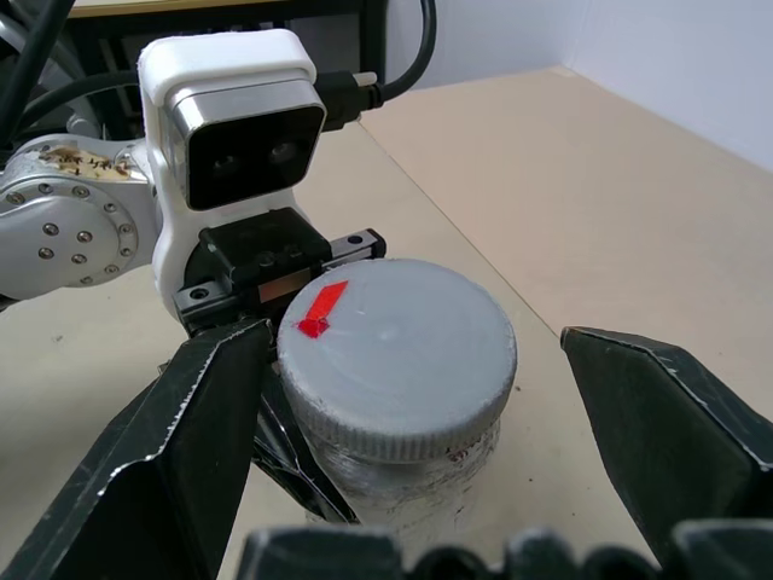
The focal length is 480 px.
> What gripper opening do I need for the grey ribbed lid?
a: 4.6 centimeters
b: 10.1 centimeters
a
